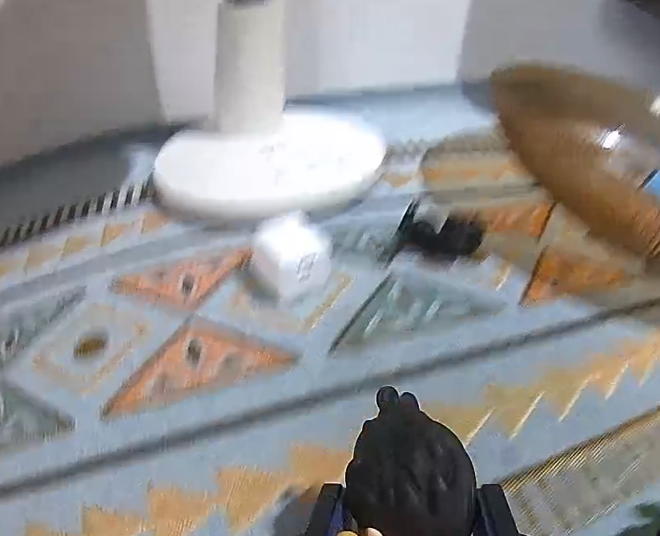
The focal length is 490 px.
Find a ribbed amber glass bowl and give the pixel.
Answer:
(638, 190)

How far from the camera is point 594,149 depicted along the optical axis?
15.77 inches

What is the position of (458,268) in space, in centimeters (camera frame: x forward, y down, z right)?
(25.3, -0.1, 6.7)

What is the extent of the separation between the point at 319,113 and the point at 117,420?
28.3 centimetres

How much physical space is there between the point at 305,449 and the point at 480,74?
42.2 cm

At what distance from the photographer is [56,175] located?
350 mm

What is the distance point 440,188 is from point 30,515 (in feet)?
0.972

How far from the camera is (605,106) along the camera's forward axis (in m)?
0.391

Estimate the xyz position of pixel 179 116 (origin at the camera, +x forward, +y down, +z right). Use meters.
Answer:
(0.397, -0.133, -0.131)

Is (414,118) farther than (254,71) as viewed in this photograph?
Yes

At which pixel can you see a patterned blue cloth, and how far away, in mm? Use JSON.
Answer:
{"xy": [94, 462], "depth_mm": 160}

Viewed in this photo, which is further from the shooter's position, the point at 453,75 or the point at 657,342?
the point at 453,75

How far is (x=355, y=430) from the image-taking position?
0.568 feet

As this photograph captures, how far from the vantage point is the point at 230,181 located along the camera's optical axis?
29.1 cm

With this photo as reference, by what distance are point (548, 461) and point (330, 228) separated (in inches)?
6.80

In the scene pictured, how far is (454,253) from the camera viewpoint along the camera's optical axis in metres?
0.257

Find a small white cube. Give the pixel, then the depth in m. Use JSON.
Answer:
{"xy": [291, 262], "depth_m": 0.215}

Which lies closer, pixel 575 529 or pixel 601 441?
pixel 575 529

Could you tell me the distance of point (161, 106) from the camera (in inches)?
15.17

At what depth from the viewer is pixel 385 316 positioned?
22.3 cm
